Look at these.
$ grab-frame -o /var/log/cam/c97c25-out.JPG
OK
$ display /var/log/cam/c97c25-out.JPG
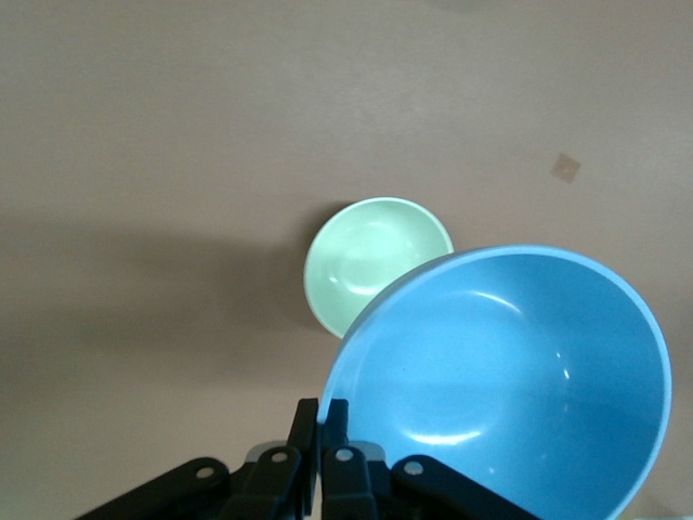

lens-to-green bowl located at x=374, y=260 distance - 400 mm
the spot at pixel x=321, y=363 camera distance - 437 mm
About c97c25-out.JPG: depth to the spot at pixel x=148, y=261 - 373 mm
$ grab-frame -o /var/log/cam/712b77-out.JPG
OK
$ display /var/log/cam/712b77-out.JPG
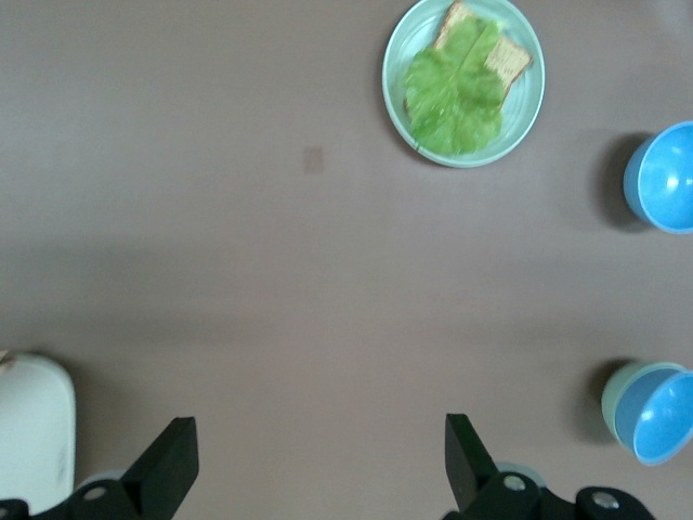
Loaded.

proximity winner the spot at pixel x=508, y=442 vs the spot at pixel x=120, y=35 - the spot at pixel x=120, y=35
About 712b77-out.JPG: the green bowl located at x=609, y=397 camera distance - 564 mm
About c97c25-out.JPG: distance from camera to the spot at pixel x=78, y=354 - 381 mm
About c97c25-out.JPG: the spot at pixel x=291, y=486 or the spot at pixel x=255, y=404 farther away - the spot at pixel x=255, y=404
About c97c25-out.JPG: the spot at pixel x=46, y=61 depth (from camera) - 319 mm
